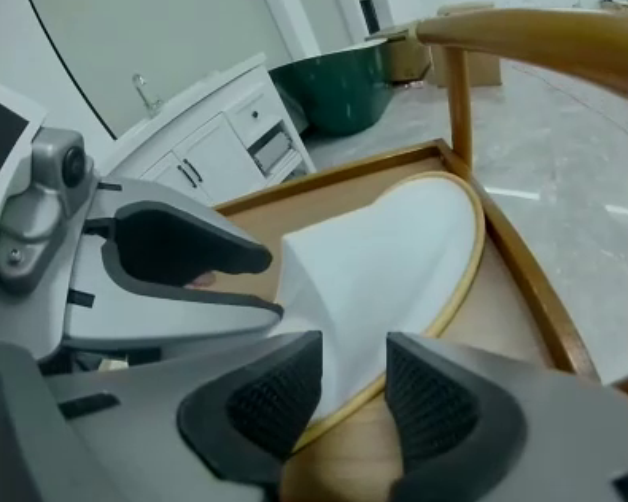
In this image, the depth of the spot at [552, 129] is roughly 855 millimeters.
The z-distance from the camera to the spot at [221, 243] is 141 millimeters.
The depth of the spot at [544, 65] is 50 millimeters.
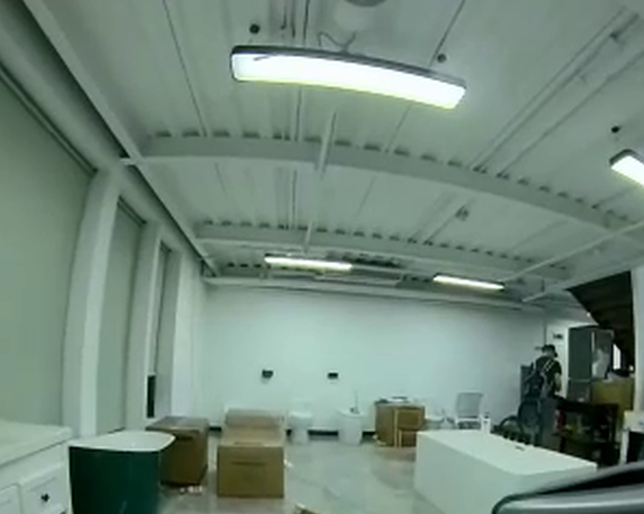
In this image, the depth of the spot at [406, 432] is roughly 3905 millimeters.
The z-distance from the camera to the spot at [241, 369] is 4629 millimeters.
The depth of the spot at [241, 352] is 4717 millimeters.
